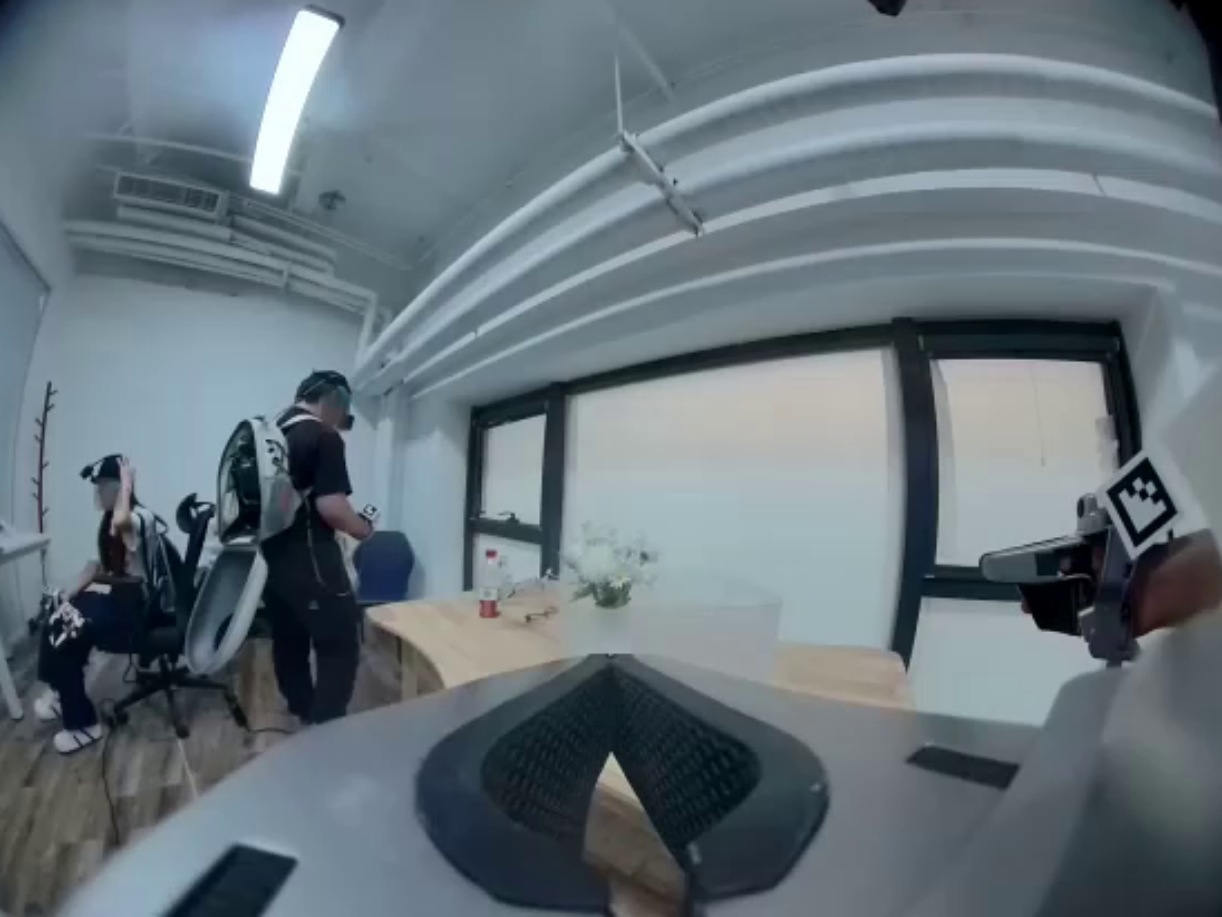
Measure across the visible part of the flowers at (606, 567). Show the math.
Real size ≈ 14.4 cm
Edges: (565, 557), (649, 579)
Size in the image = √((649 − 565)² + (579 − 557)²) = 87 px
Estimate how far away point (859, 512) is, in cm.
100.2
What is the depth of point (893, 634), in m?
0.857
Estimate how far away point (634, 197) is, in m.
0.815
